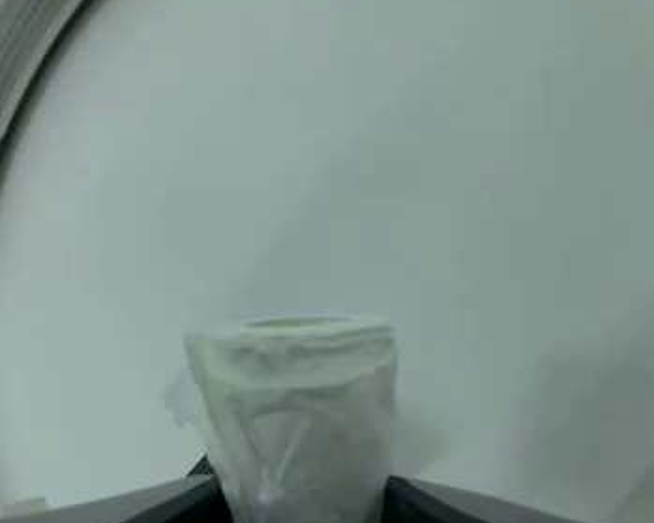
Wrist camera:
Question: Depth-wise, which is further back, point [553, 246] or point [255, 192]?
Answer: Point [255, 192]

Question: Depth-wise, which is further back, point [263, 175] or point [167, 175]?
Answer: Point [167, 175]

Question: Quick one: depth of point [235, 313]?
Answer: 274 mm

